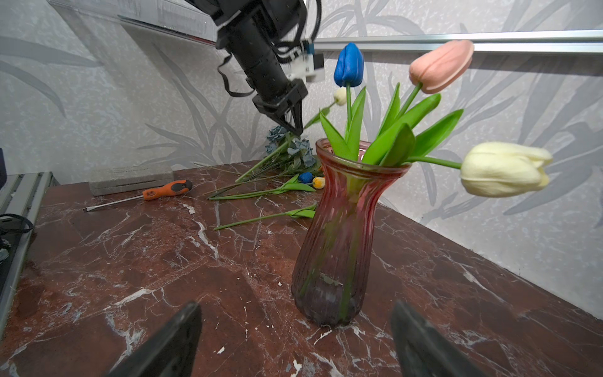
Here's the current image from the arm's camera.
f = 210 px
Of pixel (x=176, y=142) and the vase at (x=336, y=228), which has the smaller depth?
vase at (x=336, y=228)
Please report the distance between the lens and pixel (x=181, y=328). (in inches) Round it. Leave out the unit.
3
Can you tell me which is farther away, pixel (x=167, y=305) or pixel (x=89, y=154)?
pixel (x=89, y=154)
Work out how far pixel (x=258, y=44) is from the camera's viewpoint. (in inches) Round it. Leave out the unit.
12
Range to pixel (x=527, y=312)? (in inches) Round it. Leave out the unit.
14
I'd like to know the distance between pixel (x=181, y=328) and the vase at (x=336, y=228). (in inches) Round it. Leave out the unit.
7
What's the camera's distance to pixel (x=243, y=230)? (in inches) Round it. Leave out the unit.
17
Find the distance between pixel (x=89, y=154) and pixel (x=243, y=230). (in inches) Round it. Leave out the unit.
19
